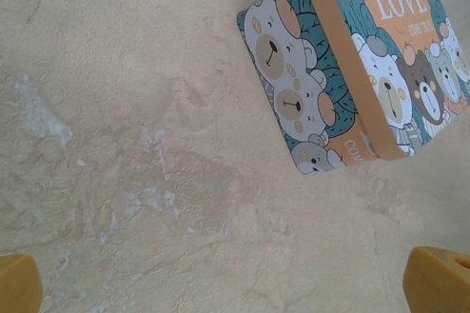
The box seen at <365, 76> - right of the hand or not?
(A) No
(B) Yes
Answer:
B
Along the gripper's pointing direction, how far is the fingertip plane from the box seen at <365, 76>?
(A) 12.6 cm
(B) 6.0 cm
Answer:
A
